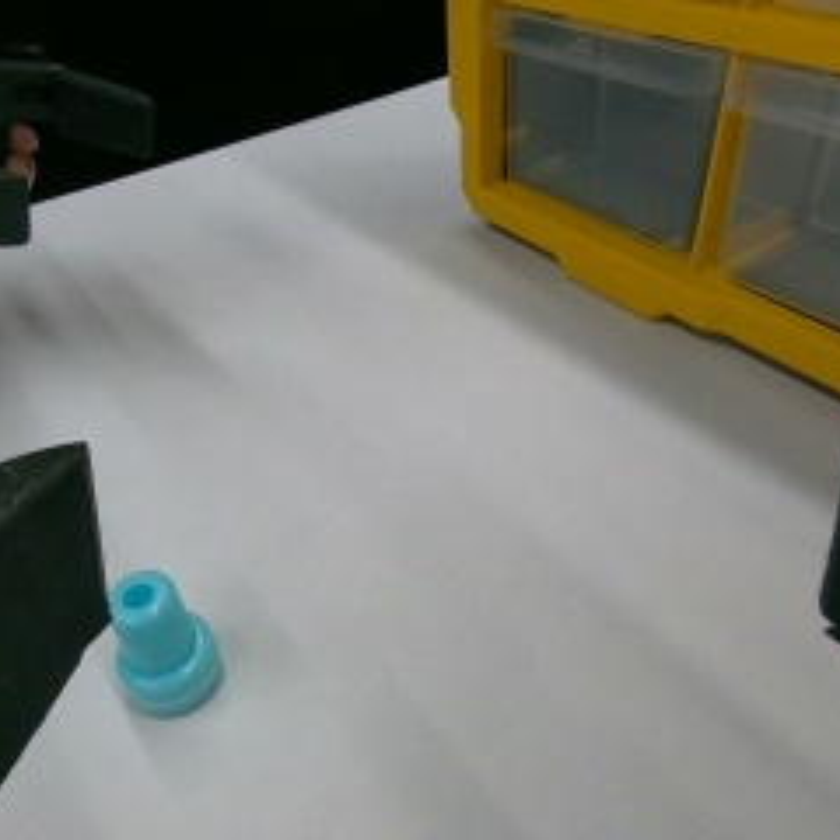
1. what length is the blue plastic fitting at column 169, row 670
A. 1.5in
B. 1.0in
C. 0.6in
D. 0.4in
A
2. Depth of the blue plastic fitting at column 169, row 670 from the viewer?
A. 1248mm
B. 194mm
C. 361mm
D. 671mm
B
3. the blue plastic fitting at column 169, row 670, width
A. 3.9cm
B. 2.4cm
B
